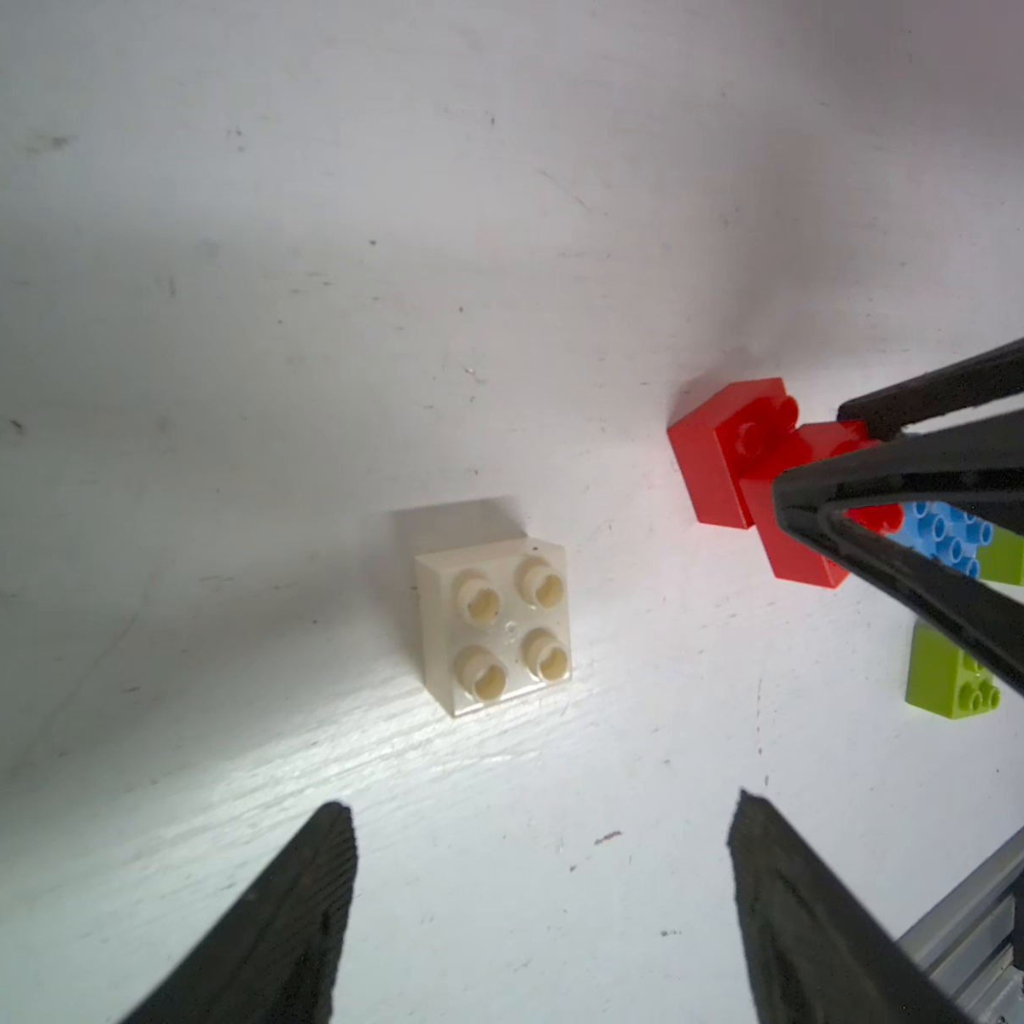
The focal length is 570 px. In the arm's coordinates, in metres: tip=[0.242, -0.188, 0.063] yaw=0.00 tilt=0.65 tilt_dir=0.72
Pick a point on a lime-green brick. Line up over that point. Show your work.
Lime-green brick: at (952, 688)
Where the gripper would land: (442, 711)
Error right in the picture ≈ 0.212 m
Error up in the picture ≈ -0.029 m, ignoring height (the point only appears above the landing spot because of the viewpoint)
Picture right, in the arm's axes = (cos(yaw), sin(yaw)) = (cos(0.00), sin(0.00)) = (1.000, 0.000)
Picture up, in the arm's axes = (-sin(yaw), cos(yaw)) = (0.000, 1.000)
Move = error right × picture right + error up × picture up = 0.212 × (1.000, 0.000) + (-0.029) × (0.000, 1.000) = (0.212, -0.029) m
Target = tip + move = (0.242, -0.188) + (0.212, -0.029) = (0.454, -0.217) m
Length of the move = √(0.212² + (-0.029)²) = 0.214 m
Already lined up (within 0.02 m)? 0.214 ≥ 0.02, so no
